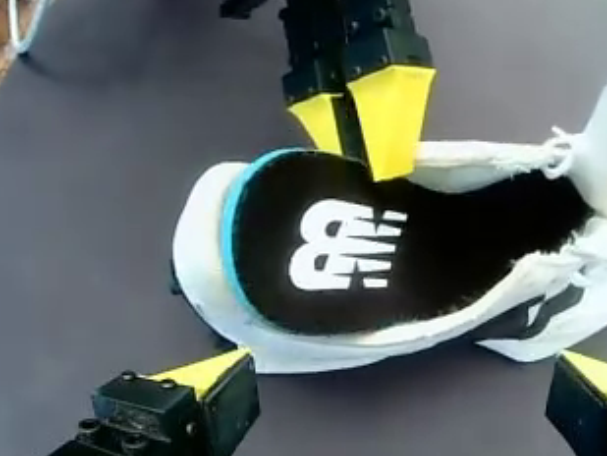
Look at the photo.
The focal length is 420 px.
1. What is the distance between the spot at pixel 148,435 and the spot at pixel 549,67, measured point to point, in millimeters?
353 mm
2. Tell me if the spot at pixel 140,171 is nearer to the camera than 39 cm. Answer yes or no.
Yes
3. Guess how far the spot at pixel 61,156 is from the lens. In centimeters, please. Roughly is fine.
26 cm
